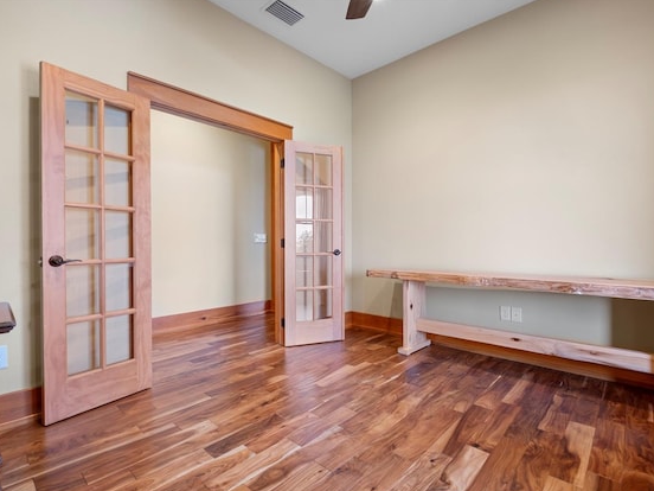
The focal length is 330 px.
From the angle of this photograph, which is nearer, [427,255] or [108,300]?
[108,300]

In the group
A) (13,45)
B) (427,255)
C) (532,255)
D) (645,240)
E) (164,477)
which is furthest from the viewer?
(427,255)

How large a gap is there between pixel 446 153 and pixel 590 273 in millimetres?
1570

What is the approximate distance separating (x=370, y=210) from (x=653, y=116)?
241 cm

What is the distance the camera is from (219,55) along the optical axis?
9.09ft

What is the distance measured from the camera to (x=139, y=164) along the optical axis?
2222 millimetres

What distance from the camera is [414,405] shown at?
6.48ft

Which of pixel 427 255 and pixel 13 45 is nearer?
pixel 13 45

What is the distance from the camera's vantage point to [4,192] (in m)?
1.83

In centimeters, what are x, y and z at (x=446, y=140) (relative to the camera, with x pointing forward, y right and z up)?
(319, 116, 102)

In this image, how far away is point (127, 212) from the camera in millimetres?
2214

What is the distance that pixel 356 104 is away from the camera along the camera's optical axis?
13.0 feet

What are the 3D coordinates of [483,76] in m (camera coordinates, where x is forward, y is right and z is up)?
(2.95, 1.42, 1.52)

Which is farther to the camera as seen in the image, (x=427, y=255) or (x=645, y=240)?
(x=427, y=255)

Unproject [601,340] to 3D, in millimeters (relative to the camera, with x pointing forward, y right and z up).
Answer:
(2375, 2017, -701)

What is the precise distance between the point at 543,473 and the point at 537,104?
260 cm

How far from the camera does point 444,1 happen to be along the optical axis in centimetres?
267

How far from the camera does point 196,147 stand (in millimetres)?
4144

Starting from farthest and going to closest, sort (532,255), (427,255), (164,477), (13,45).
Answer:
(427,255) → (532,255) → (13,45) → (164,477)

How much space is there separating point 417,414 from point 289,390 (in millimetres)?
829

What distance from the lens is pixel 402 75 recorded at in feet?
11.5

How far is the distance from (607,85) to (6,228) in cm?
397

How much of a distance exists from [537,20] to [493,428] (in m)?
3.07
